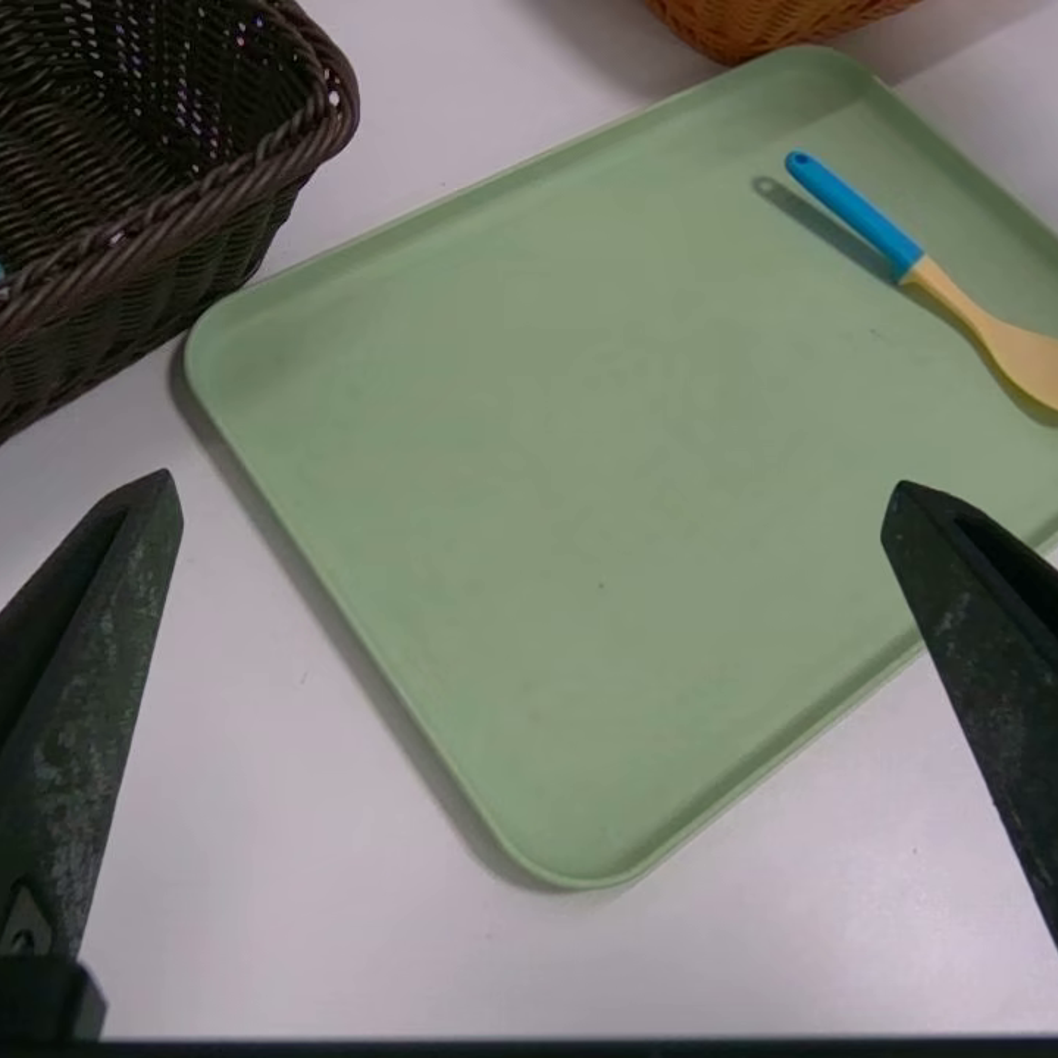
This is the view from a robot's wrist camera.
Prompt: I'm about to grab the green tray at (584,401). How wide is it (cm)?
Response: 27.2cm

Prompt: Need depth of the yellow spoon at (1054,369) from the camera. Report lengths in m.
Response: 0.412m

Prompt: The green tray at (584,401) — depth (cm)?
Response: 39.2cm

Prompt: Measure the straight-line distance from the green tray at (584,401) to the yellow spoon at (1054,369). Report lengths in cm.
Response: 21.1cm

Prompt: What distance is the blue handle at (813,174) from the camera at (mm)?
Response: 433mm

